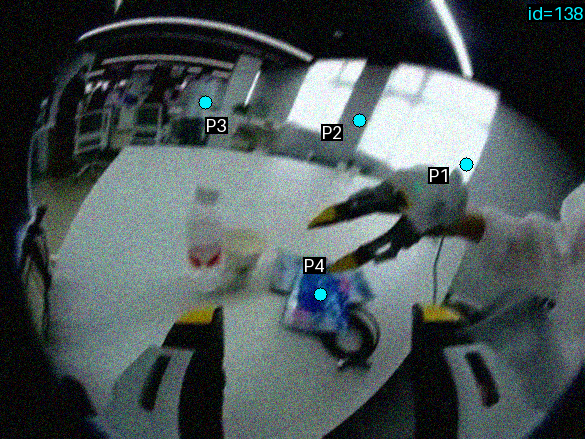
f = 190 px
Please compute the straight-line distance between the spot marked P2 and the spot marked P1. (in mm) 1864 mm.
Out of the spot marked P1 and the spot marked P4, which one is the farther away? The spot marked P1.
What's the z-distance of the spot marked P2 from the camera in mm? 2865 mm.
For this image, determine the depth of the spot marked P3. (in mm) 1902 mm.
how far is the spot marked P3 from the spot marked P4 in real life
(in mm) 2745 mm.
